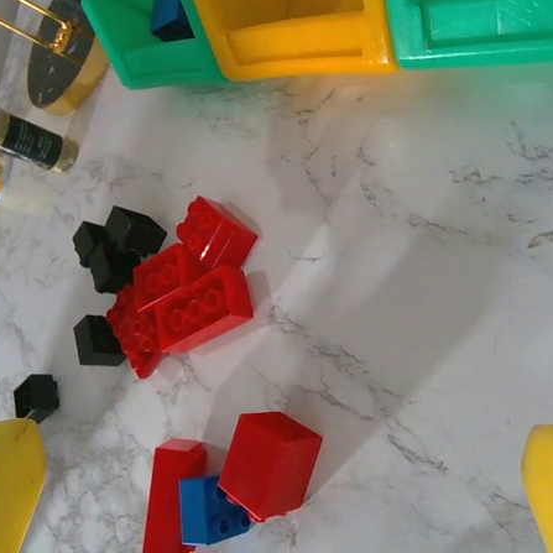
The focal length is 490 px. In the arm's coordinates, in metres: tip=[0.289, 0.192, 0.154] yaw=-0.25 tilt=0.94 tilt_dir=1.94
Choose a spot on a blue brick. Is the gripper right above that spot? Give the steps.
Blue brick: pixel (208, 511)
Going straight down, the gripper lands at: (497, 426)
Gap right in the image ≈ -0.138 m
Gap up in the image ≈ -0.043 m
Image right, in the arm's axes = (cos(yaw), sin(yaw)) = (cos(-0.25), sin(-0.25)) = (0.969, -0.247)
Image up, in the arm's axes = (-sin(yaw), cos(yaw)) = (0.247, 0.969)
Move = gap right · image right + gap up · image up = -0.138 · (0.969, -0.247) + (-0.043) · (0.247, 0.969) = (-0.144, -0.008) m
New position = tip + move = (0.289, 0.192) + (-0.144, -0.008) = (0.145, 0.184) m
Distance to move = √((-0.144)² + (-0.008)²) = 0.144 m
Lined up (within 0.02 m)? 0.144 ≥ 0.02, so no
